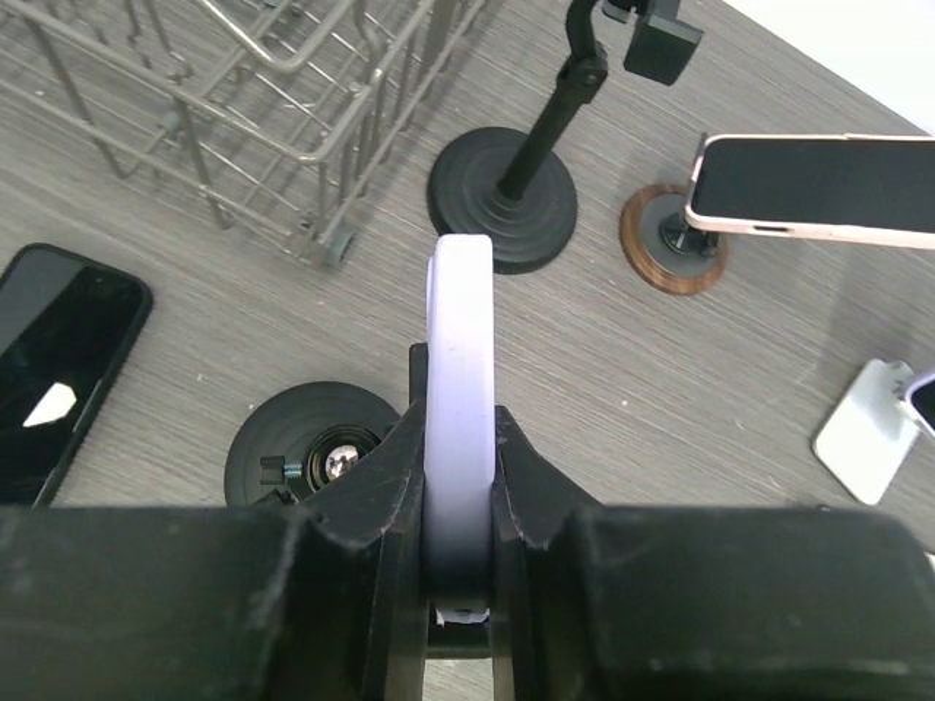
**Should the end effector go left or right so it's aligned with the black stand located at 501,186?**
right

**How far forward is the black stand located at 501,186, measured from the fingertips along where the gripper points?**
around 25.8 cm

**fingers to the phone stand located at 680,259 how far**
around 33.9 cm

